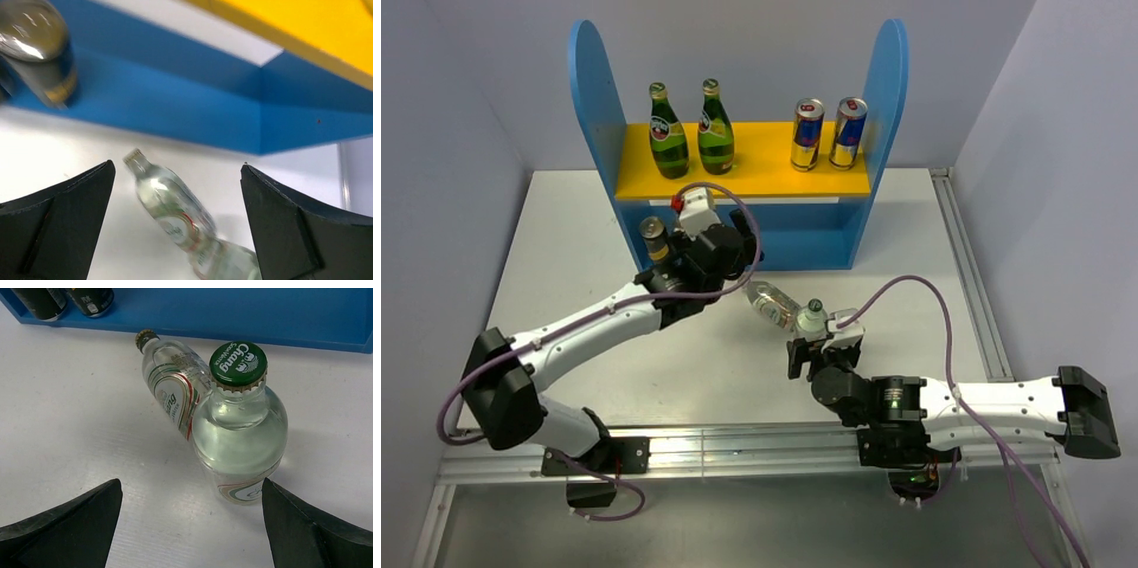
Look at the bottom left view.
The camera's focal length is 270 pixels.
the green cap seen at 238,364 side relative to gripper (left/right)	right
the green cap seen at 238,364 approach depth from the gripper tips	3.2 centimeters
